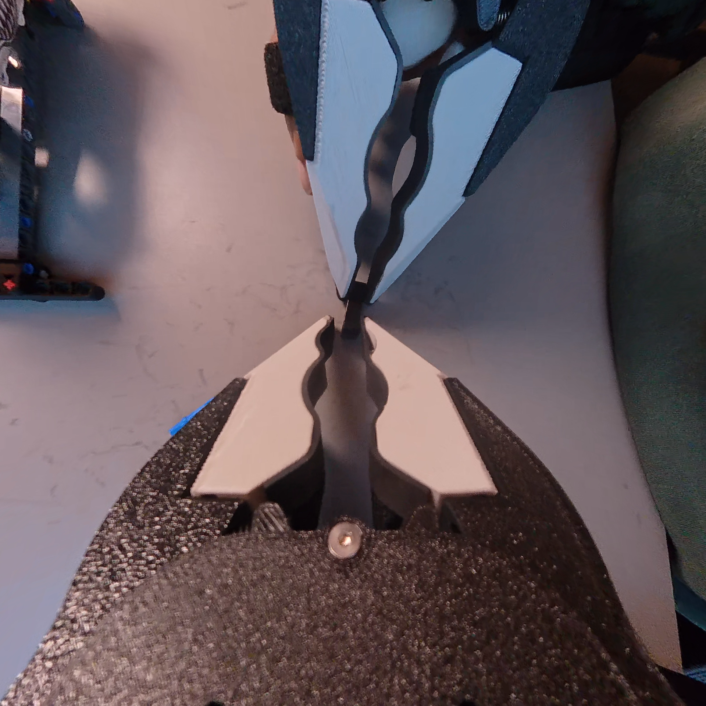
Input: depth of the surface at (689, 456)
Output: About 6.0 inches.
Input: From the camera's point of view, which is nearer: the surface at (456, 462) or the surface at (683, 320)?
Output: The surface at (456, 462).
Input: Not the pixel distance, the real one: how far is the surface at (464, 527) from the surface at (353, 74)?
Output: About 5.1 inches.
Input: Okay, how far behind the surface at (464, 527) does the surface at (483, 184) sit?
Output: About 5.1 inches.
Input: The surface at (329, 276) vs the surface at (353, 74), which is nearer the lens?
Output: The surface at (353, 74).
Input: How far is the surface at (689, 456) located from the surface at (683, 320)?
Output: About 2.8 inches.
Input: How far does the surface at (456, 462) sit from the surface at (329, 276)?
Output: About 4.7 inches.
